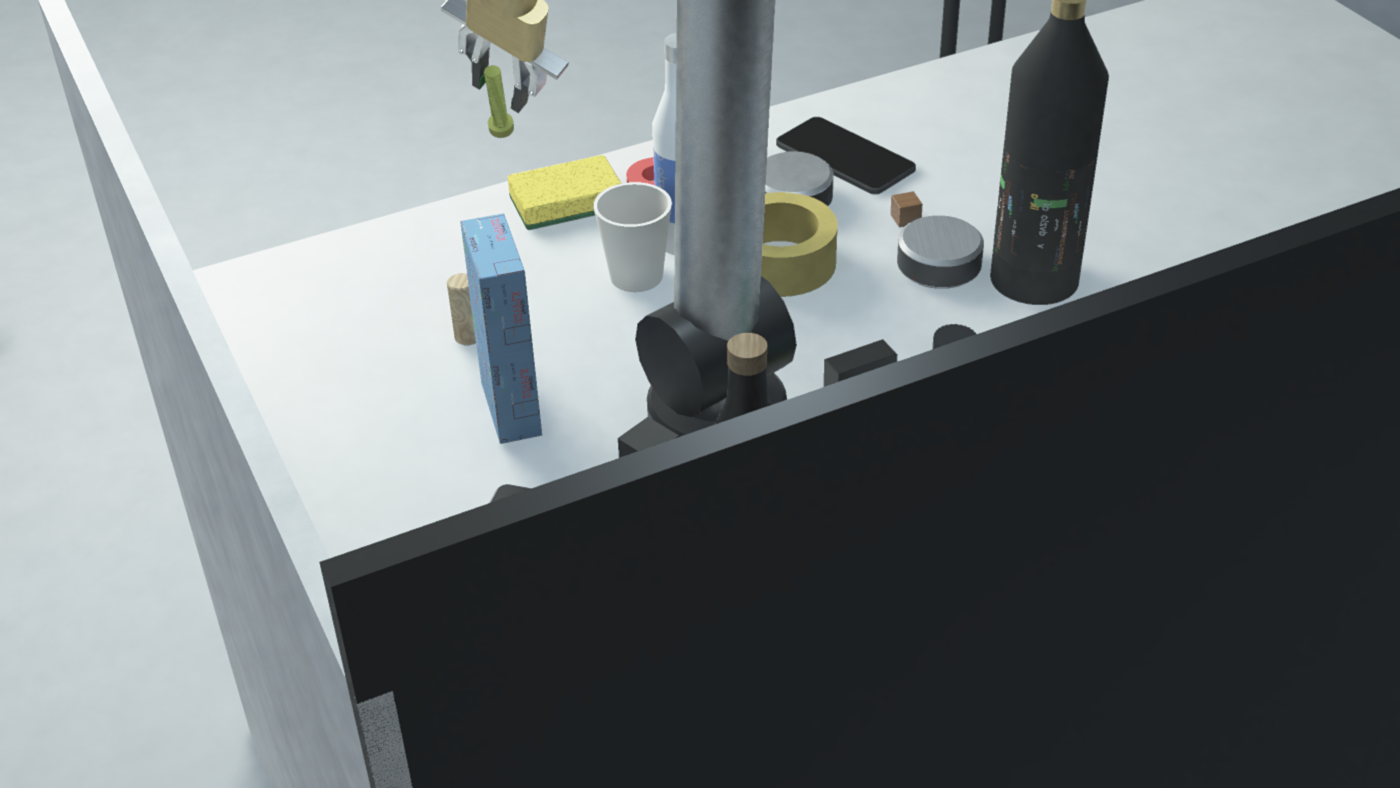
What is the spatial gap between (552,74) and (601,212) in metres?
0.196

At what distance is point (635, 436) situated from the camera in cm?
154.8

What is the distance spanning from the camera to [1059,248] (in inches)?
66.78

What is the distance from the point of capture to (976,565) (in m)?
1.146

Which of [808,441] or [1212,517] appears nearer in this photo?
[808,441]

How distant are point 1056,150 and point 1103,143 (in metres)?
0.358

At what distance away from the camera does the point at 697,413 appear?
1531 millimetres

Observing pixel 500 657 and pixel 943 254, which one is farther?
pixel 943 254

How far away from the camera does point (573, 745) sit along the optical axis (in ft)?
3.493

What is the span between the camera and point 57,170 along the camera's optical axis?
3249 mm

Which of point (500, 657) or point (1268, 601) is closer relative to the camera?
point (500, 657)

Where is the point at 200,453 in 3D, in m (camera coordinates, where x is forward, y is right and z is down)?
(1.483, -0.417, 0.050)

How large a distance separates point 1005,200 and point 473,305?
1.691ft

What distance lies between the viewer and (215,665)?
91.80 inches

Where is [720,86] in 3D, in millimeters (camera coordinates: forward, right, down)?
(1329, 15, -230)

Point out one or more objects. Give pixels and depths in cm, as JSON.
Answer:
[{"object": "cup", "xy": [634, 234], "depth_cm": 171.1}, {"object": "bolt", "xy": [497, 103], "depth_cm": 168.7}]

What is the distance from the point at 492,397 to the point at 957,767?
54.3cm

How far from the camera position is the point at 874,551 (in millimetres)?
1088
